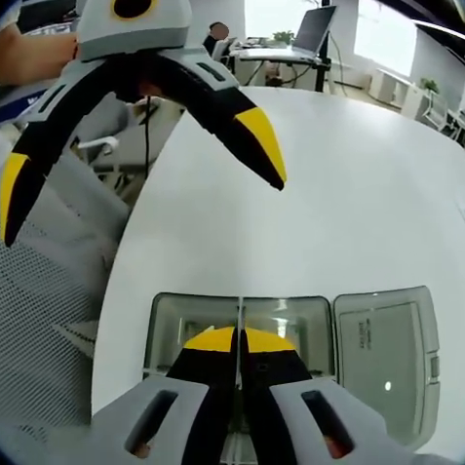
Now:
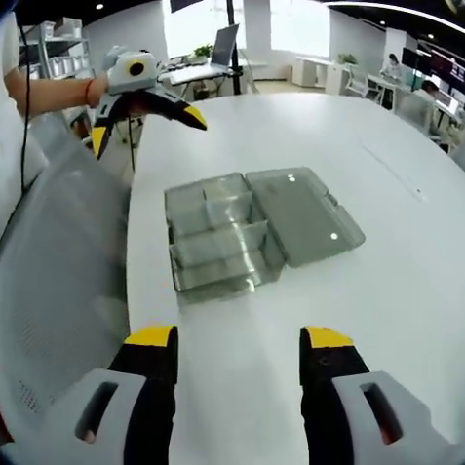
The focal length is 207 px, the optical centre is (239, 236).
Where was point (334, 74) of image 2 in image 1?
[414, 97]
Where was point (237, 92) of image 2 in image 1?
[318, 88]
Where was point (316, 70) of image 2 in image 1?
[395, 87]
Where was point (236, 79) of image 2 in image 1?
[321, 73]
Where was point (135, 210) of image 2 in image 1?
[122, 266]
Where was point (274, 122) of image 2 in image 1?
[373, 150]
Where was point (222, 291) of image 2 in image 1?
out of view
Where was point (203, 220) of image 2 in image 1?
hidden
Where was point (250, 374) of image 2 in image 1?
out of view
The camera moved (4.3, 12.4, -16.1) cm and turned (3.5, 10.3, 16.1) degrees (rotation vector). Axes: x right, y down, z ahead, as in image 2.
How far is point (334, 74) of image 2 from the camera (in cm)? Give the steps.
Same point in image 1: (414, 97)
Lens distortion: too large to triangulate
Depth ~ 252.3 cm
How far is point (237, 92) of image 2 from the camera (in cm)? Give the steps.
Same point in image 1: (318, 88)
Lens distortion: too large to triangulate
Depth ~ 85.5 cm
